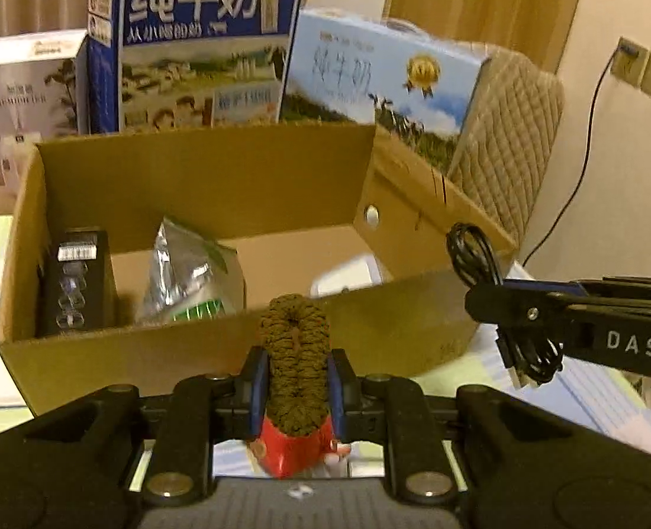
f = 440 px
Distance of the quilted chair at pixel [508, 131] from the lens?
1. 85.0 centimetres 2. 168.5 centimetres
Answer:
1
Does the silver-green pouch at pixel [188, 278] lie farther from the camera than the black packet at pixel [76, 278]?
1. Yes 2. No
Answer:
1
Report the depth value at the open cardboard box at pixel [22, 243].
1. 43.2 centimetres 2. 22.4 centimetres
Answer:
2
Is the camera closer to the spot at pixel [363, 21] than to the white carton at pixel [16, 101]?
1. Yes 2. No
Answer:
2
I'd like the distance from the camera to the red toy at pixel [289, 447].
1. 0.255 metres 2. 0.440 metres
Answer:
1
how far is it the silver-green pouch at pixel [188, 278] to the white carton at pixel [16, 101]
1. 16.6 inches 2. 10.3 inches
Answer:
2
